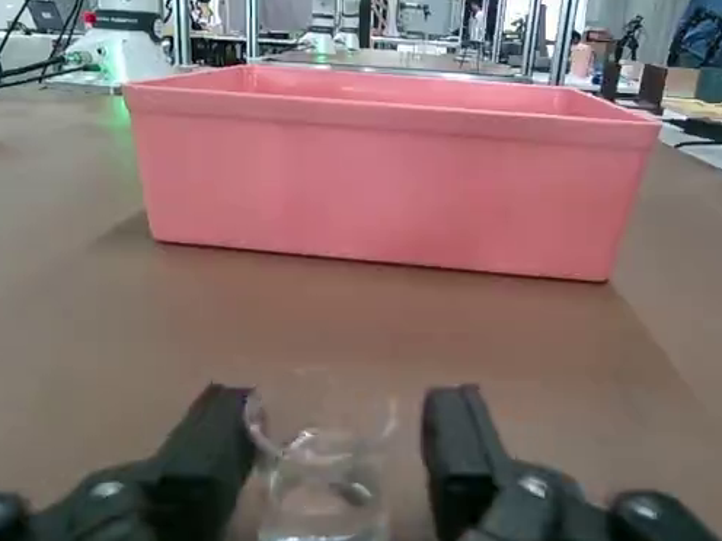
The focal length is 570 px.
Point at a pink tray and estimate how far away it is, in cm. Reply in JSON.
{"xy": [497, 176], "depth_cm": 32.7}
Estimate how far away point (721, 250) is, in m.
0.430
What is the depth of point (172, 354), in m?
0.248
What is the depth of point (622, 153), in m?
0.315
